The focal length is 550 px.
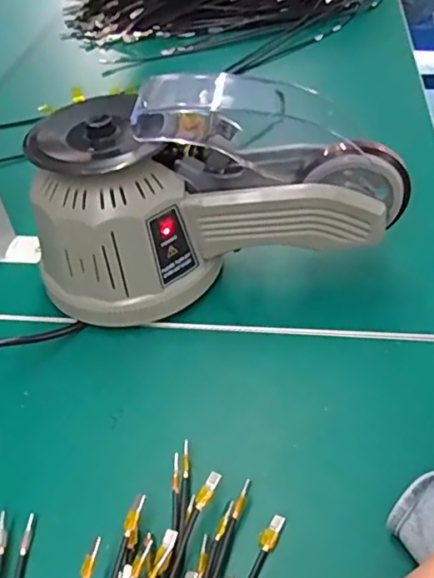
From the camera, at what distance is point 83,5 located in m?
1.01

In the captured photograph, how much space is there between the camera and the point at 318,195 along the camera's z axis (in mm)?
411

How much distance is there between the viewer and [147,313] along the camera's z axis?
1.490 ft

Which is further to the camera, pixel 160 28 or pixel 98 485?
pixel 160 28

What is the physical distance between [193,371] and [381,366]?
145mm

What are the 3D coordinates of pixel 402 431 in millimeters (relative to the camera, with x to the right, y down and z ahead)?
(133, 102, 404)

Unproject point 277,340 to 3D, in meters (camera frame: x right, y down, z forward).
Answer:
(0.048, 0.041, 0.446)

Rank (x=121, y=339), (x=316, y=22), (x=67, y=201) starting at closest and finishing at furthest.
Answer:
(x=67, y=201) → (x=121, y=339) → (x=316, y=22)

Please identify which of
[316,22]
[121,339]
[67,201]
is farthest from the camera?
[316,22]

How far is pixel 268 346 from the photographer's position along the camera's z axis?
44.4 cm

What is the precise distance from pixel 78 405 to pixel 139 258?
0.12m

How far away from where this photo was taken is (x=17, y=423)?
41.4cm

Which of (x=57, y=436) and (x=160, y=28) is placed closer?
(x=57, y=436)

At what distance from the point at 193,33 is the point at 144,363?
687mm

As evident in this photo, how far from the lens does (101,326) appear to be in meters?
0.46

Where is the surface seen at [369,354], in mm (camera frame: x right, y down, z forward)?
(117, 50, 432)

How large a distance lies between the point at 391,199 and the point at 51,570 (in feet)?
1.20

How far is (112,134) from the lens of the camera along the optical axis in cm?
42.2

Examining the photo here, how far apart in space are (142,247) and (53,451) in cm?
16.9

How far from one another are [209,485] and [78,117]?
29.4 centimetres

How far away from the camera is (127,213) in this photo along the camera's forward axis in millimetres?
401

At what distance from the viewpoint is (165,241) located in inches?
16.85
